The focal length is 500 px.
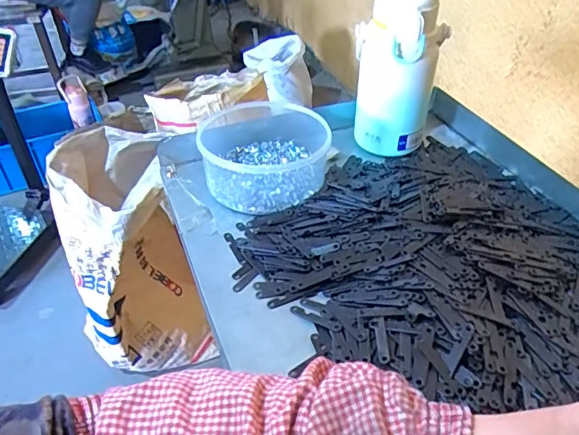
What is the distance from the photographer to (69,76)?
2.179 m

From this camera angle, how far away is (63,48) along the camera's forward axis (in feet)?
8.347

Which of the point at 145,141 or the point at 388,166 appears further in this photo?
the point at 145,141

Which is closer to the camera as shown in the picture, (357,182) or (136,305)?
(357,182)

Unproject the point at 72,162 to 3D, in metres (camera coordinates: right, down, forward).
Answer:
(-0.507, -0.128, 1.159)

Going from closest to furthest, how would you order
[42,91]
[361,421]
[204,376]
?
[361,421] → [204,376] → [42,91]

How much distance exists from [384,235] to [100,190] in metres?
0.949

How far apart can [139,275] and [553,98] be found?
49.18 inches

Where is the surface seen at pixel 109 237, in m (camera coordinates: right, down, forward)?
(-0.372, 0.041, 1.027)

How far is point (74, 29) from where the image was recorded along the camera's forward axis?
239.2 cm

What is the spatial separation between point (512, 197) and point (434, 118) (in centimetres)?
22.2

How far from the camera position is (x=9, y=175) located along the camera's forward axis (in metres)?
1.896

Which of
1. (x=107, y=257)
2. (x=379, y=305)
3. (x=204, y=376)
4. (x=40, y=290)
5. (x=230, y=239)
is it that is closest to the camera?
(x=204, y=376)

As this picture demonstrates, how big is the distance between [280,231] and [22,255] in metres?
1.439

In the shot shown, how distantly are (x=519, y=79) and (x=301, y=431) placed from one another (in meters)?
1.539

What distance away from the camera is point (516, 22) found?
147.8cm

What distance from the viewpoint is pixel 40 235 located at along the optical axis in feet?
5.496

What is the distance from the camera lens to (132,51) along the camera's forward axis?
2.693 metres

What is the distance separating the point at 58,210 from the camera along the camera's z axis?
1.070 m

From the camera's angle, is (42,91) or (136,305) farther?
(42,91)

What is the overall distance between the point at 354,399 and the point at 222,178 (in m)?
0.354

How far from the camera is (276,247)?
50.2 centimetres

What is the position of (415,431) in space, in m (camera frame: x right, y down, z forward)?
(0.067, 0.114, 0.265)
